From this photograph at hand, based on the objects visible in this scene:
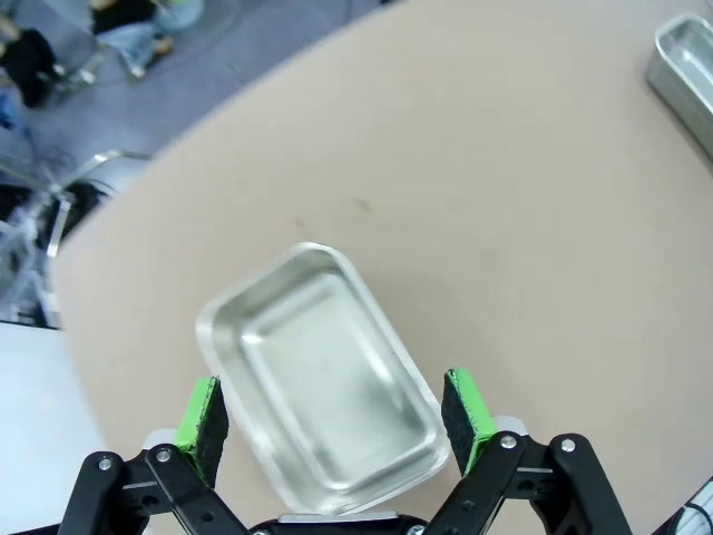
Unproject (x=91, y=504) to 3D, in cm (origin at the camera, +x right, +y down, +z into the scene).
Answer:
(-6.0, 5.4, 7.1)

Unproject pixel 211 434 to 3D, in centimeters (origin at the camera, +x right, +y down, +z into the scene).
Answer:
(-4.3, 4.9, 11.5)

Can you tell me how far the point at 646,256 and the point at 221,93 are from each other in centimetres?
161.0

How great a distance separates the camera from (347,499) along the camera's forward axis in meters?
0.30

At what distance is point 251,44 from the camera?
59.56 inches

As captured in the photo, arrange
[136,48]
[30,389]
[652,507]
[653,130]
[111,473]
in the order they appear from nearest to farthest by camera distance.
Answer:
[111,473]
[652,507]
[653,130]
[30,389]
[136,48]

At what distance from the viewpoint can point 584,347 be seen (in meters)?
0.28

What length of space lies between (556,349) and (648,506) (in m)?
0.18

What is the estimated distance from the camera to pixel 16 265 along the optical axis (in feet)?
4.88

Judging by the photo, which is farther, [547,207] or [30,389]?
[30,389]

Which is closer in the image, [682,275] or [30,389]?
[682,275]

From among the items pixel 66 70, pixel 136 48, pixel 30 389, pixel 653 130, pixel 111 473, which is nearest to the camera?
pixel 111 473

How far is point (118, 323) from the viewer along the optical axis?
379mm

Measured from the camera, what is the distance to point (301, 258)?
0.33 metres

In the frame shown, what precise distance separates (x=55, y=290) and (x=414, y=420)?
0.44 meters

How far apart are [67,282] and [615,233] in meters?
0.58

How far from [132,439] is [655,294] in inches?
20.33

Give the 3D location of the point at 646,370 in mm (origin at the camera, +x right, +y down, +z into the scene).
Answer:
(251, 79, 268)

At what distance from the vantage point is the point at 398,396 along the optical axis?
0.31m

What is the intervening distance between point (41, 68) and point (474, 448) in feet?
8.97

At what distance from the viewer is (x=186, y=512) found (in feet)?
0.24

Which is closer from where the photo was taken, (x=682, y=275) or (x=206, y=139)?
(x=682, y=275)

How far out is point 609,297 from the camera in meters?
0.29
